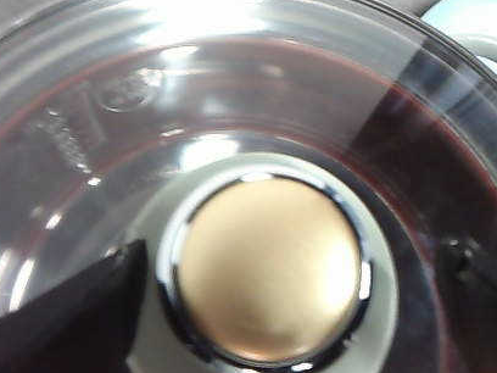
In this image, is the lid near column 130, row 111 less than 3 in from the tips of the fingers? Return a boolean.
=> false
